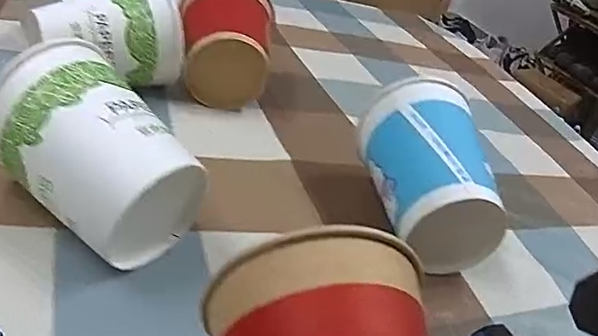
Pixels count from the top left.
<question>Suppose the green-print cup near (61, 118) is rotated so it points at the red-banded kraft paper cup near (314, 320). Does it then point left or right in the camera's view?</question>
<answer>right</answer>
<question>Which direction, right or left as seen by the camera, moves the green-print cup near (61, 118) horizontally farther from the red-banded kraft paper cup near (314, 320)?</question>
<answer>left</answer>
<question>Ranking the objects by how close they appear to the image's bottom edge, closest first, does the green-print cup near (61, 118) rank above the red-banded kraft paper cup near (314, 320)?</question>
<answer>no</answer>
